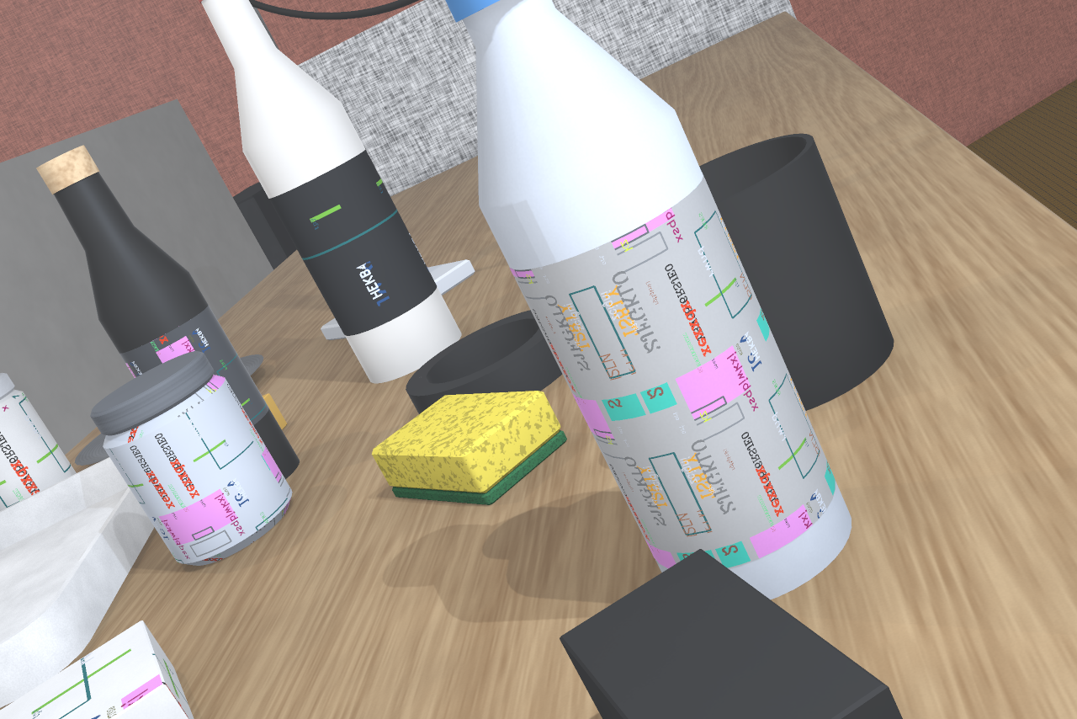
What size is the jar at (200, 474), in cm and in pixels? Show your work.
Real size: about 11.1 cm
Opposite edges: (141, 375), (244, 546)
Size in pixels = sqrt((244 - 141)^2 + (546 - 375)^2) = 200 px
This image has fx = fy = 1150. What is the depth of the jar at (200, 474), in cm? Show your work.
Depth = focal length * real size / size in pixels = 1150 * 11.1 / 200 = 63.8 cm
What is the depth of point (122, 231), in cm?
67.5
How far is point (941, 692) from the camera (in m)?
0.288
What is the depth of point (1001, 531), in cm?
33.6
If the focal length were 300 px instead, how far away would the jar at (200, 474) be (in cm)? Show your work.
Depth = focal length * real size / size in pixels = 300 * 11.1 / 200 = 16.6 cm
